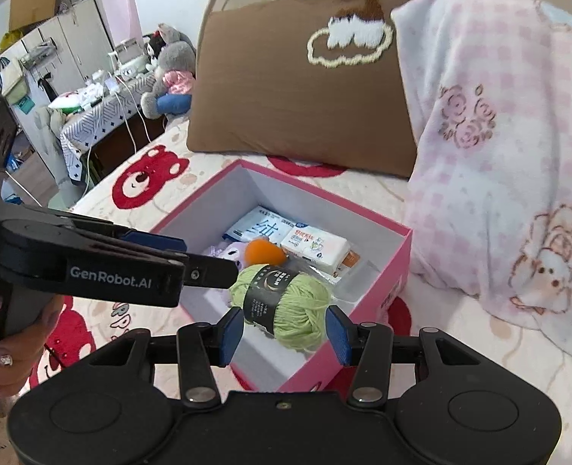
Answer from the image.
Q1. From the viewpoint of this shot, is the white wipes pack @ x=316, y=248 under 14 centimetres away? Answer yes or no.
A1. no

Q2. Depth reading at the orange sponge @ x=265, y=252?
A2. I'd say 35.2 centimetres.

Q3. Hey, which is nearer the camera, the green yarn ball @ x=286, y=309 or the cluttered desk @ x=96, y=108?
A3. Should be the green yarn ball.

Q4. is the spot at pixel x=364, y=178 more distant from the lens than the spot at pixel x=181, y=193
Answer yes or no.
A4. no

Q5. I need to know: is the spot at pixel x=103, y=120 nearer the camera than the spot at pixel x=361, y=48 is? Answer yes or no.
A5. no

